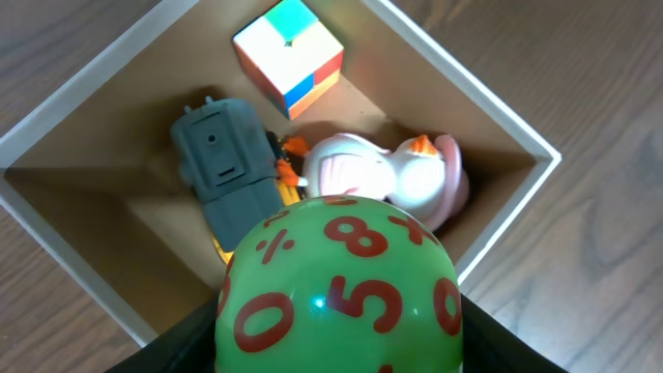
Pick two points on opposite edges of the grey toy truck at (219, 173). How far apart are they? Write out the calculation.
Actual size ≈ 4.7 cm
Edges: (192, 188), (271, 148)
Apparent size = sqrt((271 - 192)^2 + (188 - 148)^2) = 89 px
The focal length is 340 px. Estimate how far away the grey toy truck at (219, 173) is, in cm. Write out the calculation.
Depth = focal length * actual size / apparent size = 340 * 4.7 / 89 = 18.0 cm
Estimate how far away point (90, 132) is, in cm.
17.6
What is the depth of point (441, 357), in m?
0.07
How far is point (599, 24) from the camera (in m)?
0.28
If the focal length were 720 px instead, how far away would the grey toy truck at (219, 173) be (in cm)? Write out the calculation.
Depth = focal length * actual size / apparent size = 720 * 4.7 / 89 = 38.0 cm
